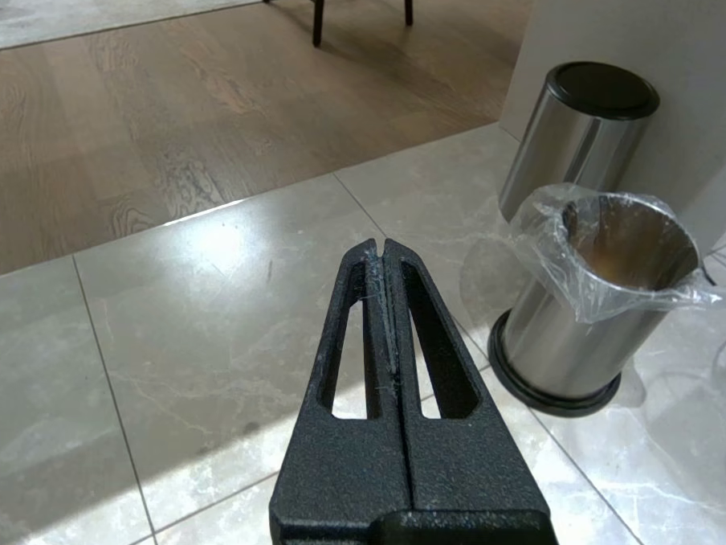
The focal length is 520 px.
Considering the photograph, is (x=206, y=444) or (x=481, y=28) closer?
(x=206, y=444)

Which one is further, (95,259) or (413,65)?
(413,65)

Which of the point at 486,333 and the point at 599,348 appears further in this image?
the point at 486,333

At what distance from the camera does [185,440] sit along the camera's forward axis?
0.800 m

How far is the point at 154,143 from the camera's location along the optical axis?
1337 mm

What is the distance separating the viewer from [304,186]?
124.5 centimetres

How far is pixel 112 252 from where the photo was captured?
3.458ft

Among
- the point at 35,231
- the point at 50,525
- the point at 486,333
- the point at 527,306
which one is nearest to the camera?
the point at 50,525

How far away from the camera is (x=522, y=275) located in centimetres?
110.0

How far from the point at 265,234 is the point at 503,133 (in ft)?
2.409

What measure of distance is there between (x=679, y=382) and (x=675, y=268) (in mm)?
296

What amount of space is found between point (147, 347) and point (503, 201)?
82.6cm

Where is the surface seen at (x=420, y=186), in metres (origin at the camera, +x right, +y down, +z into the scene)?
(0.138, -0.205, 1.278)

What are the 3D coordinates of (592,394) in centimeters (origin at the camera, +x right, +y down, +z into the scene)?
(37.4, 19.9, 86.8)

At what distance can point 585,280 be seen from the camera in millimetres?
670

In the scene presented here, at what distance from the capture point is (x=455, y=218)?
1209 millimetres

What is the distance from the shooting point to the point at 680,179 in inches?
41.92

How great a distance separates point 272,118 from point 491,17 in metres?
1.070

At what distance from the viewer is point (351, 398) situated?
33.82 inches

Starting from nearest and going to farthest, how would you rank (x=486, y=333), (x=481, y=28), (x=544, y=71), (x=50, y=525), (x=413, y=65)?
(x=50, y=525), (x=486, y=333), (x=544, y=71), (x=413, y=65), (x=481, y=28)

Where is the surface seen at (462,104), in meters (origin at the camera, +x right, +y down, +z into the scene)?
(0.293, -0.494, 1.569)

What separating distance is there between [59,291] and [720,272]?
1.337m

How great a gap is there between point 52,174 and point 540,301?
1130 mm
